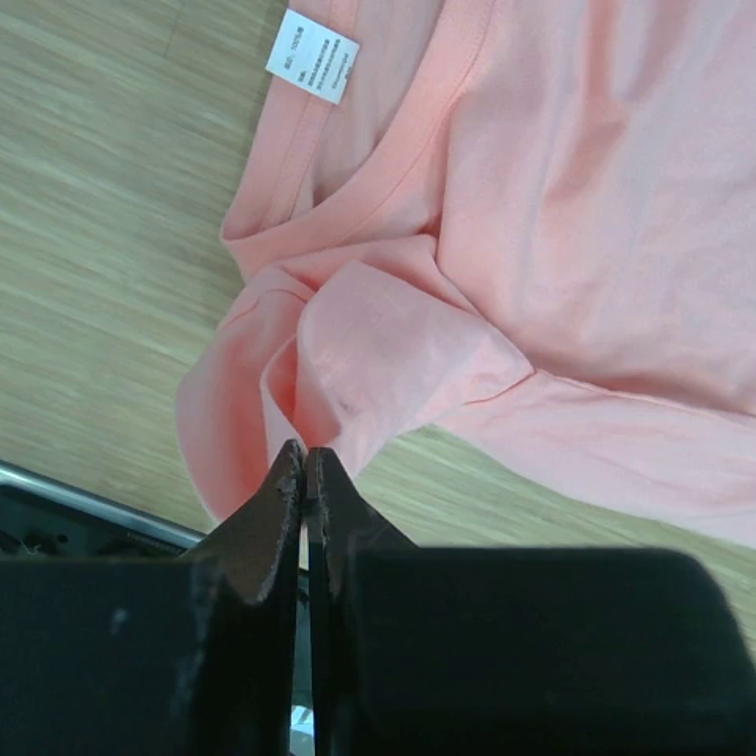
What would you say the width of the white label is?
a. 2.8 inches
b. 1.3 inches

b.

